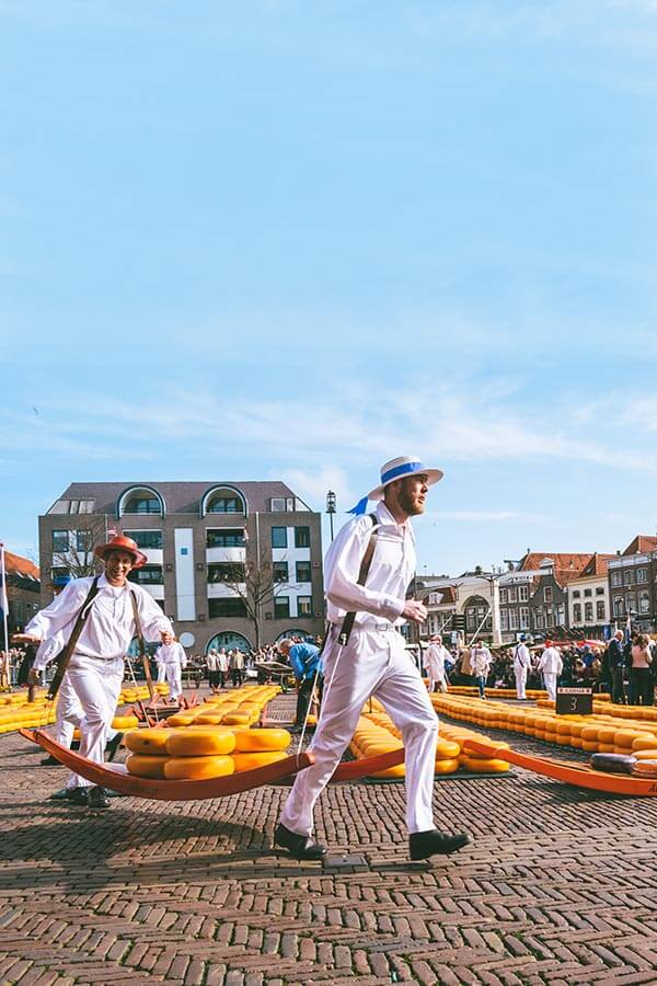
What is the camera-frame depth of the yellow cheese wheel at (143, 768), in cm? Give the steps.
Opposite edges: (125, 764), (164, 766)
Real size across the line of sight ~ 27.9 cm
Size in pixels = sqrt((164 - 125)**2 + (766 - 764)**2) = 39 px
Focal length ~ 970 px
Distance = focal length * real size / size in pixels = 970 * 27.9 / 39 = 693.9 cm
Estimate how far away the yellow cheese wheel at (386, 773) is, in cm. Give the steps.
Opposite edges: (372, 779), (405, 768)
Real size across the line of sight ~ 31.8 cm
Size in pixels = sqrt((405 - 372)**2 + (779 - 768)**2) = 35 px
Distance = focal length * real size / size in pixels = 970 * 31.8 / 35 = 881.3 cm
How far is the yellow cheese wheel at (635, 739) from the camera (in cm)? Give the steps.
Opposite edges: (614, 739), (656, 739)
Real size across the line of sight ~ 40.0 cm
Size in pixels = 656 - 614 = 42 px
Distance = focal length * real size / size in pixels = 970 * 40.0 / 42 = 923.8 cm
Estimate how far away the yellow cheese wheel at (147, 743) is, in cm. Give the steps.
Opposite edges: (124, 740), (166, 742)
Real size across the line of sight ~ 30.7 cm
Size in pixels = sqrt((166 - 124)**2 + (742 - 740)**2) = 42 px
Distance = focal length * real size / size in pixels = 970 * 30.7 / 42 = 709.0 cm
